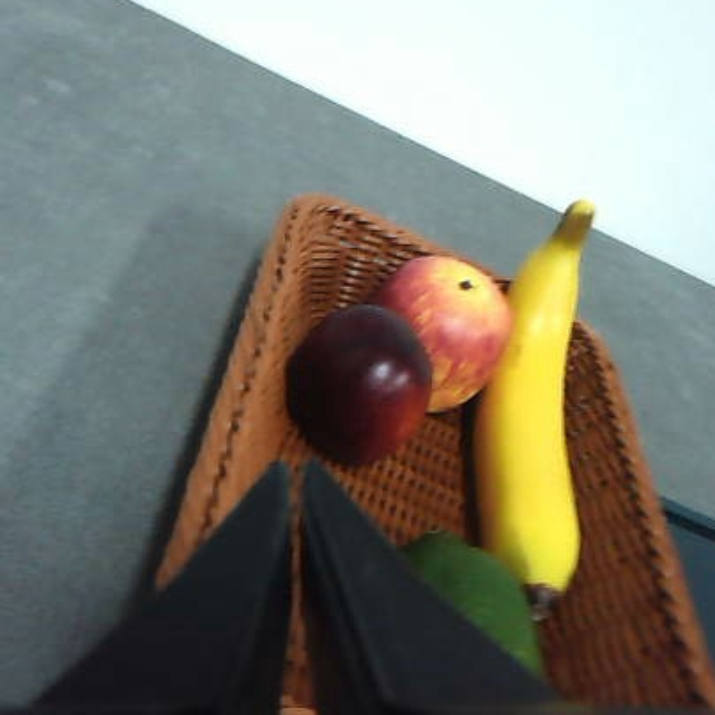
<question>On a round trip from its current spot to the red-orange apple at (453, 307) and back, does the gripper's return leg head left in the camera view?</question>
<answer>Yes.</answer>
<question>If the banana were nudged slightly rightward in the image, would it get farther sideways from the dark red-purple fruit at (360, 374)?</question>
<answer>Yes.</answer>
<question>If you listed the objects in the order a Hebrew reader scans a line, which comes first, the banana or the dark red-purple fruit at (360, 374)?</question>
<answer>The banana.</answer>
